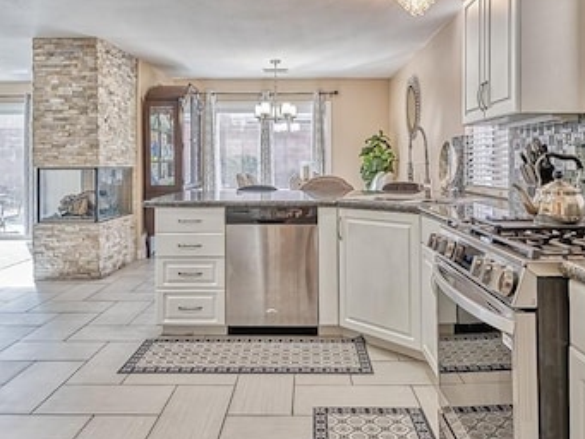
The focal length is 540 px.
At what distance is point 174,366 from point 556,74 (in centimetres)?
250

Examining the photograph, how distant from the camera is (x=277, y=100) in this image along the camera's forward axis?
8002 mm

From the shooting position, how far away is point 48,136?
5314mm

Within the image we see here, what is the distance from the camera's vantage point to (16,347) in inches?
138

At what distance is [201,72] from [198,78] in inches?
18.3

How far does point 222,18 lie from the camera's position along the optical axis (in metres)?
4.52

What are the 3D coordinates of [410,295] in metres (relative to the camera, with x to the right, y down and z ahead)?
(0.66, 0.42, 3.09)

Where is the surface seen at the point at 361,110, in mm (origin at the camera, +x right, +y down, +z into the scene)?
(1035, -1662, 8043)

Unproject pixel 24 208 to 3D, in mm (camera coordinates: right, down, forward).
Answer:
(-4204, -196, 8455)

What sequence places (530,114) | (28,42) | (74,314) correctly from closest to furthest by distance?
(530,114), (74,314), (28,42)

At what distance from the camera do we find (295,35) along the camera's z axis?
16.9ft

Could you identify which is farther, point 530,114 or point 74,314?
point 74,314

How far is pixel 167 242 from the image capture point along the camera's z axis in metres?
3.61

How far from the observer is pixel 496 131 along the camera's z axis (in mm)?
4014

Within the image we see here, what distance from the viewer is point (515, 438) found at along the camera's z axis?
5.06 feet

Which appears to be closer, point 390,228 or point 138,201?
point 390,228

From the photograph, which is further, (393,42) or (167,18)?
(393,42)

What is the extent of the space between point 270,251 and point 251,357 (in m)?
0.68

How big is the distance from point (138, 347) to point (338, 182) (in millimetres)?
1887

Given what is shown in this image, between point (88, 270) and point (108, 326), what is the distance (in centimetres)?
173

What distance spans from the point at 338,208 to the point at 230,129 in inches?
196

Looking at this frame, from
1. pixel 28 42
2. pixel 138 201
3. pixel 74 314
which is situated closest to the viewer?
pixel 74 314

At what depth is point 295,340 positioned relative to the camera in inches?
141
